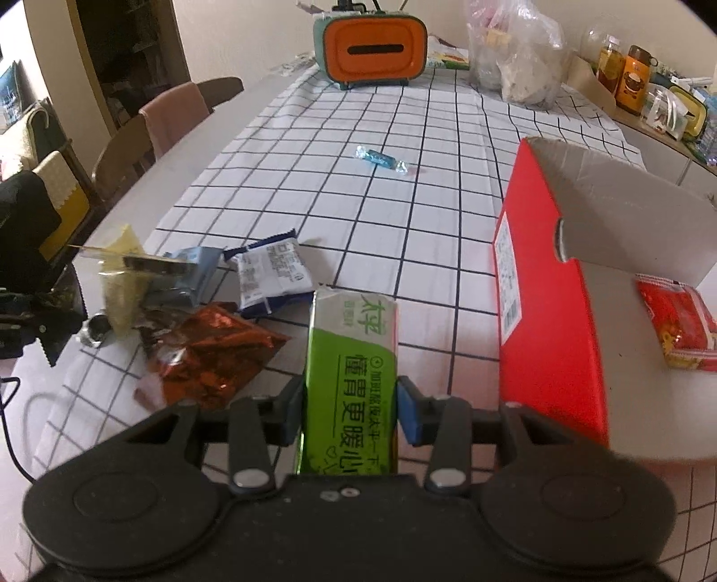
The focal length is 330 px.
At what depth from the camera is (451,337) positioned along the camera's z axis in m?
0.225

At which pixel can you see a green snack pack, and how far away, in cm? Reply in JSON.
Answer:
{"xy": [352, 354], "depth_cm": 12.7}

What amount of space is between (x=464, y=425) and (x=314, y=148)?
1.273ft

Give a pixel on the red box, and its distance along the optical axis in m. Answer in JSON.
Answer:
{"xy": [551, 314], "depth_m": 0.137}

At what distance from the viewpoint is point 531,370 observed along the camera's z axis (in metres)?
0.152

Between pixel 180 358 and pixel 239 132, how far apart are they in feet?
1.317

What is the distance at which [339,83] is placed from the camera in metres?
0.493

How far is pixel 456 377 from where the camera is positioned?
0.682ft

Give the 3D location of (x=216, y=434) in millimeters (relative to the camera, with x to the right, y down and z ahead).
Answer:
(-38, 36, 83)

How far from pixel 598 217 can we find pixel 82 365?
46.4 centimetres

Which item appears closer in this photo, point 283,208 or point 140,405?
point 140,405

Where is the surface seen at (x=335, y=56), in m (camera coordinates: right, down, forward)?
(-0.029, -0.423, 0.449)

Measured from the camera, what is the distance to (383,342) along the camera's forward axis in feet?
0.427

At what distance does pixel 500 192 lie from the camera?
0.320 m

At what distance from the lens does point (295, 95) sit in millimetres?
488

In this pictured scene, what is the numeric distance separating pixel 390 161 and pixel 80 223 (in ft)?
6.073

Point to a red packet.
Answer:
[677, 327]

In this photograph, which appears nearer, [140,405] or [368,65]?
[140,405]

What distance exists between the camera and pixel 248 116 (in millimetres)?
470
